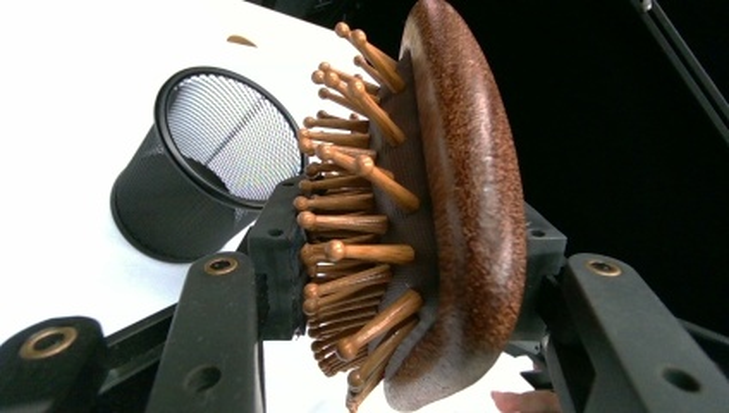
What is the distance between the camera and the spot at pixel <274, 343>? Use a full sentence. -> The z-distance from the camera to the spot at pixel <274, 343> is 27.6 cm.
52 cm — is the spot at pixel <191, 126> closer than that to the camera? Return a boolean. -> True
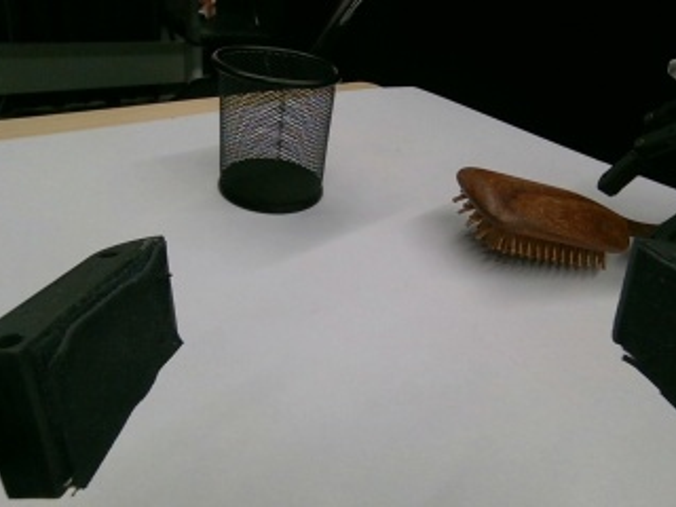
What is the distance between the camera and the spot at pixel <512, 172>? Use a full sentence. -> The z-distance from the camera to the spot at pixel <512, 172> is 48.2 cm.
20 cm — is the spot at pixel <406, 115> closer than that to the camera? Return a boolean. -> False
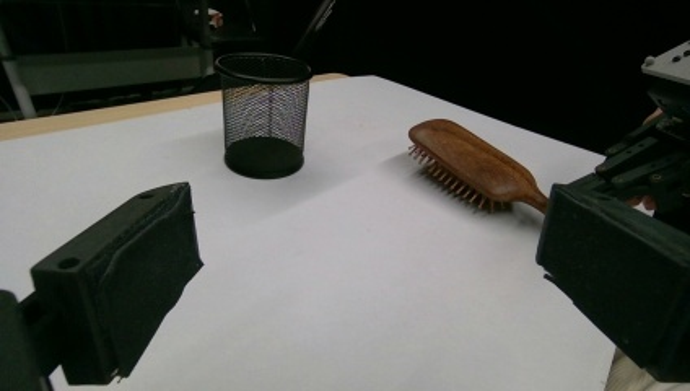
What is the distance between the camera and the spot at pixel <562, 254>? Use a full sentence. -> The z-distance from the camera to the spot at pixel <562, 254> is 8.6 cm.
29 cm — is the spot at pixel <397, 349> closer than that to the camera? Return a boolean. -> True
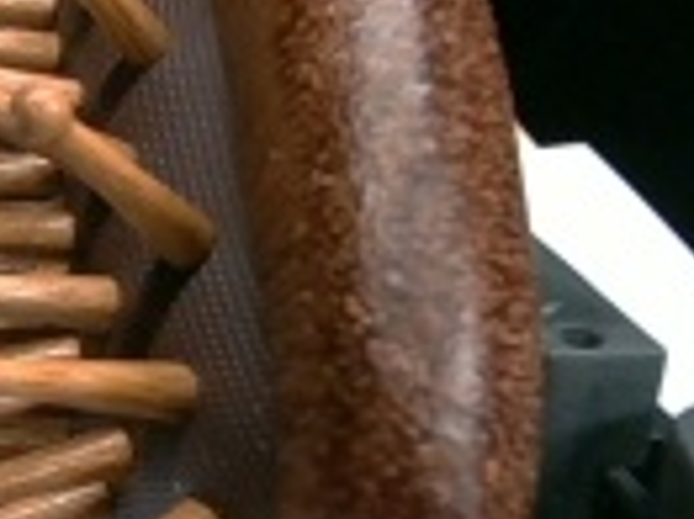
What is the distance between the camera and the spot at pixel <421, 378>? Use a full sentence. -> The z-distance from the camera to the spot at pixel <421, 378> is 6.4 cm.
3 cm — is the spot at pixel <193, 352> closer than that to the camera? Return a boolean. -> False
